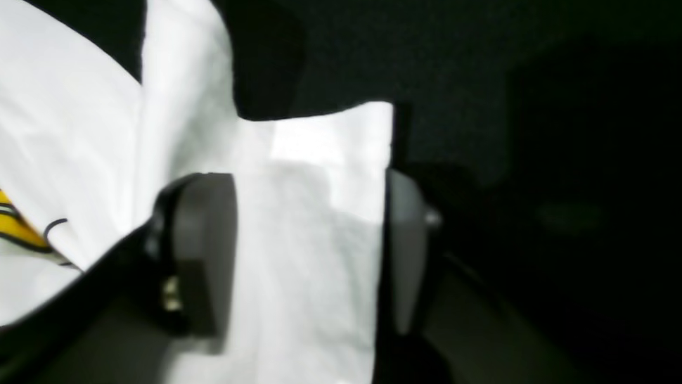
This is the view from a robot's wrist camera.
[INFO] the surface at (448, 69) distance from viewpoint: 11 cm
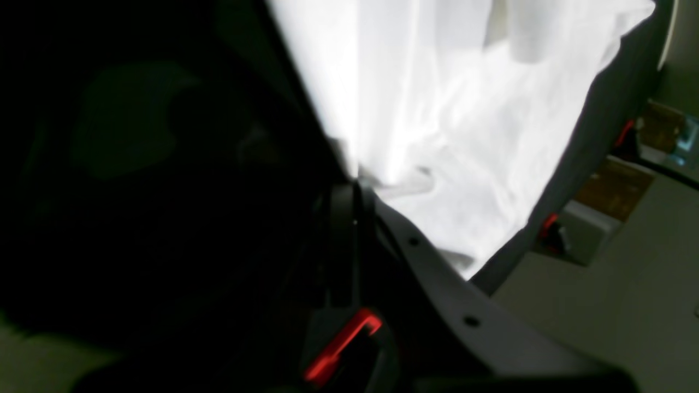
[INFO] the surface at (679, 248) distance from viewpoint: 167 cm
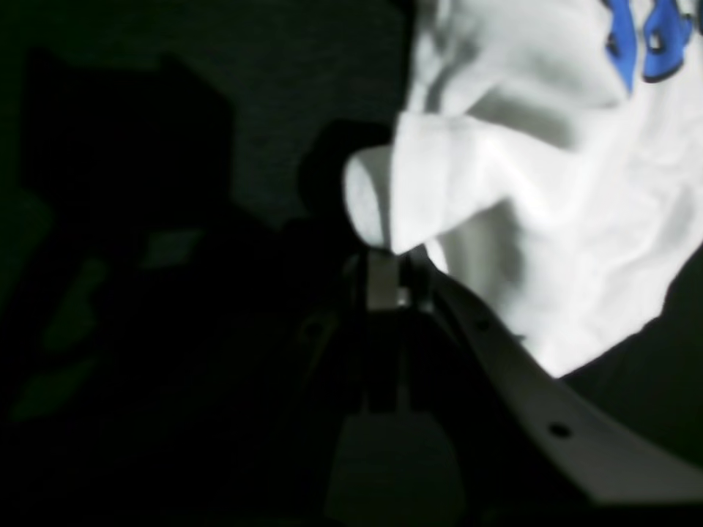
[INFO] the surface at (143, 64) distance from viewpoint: 12 cm
